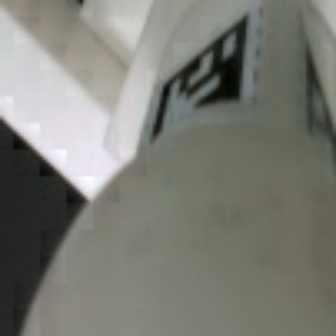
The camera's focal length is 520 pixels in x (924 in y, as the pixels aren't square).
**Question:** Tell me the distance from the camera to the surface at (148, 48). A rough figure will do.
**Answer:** Around 126 mm.

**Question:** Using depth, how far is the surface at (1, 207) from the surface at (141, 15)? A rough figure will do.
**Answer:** Around 81 mm.

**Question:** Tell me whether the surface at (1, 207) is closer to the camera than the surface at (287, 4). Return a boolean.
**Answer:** False

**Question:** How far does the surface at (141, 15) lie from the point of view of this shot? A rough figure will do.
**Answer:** Around 178 mm.

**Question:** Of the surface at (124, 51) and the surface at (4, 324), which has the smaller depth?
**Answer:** The surface at (124, 51).

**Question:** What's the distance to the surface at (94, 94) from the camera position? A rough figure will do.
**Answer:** Around 168 mm.

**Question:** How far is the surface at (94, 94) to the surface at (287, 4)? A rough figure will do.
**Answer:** Around 78 mm.

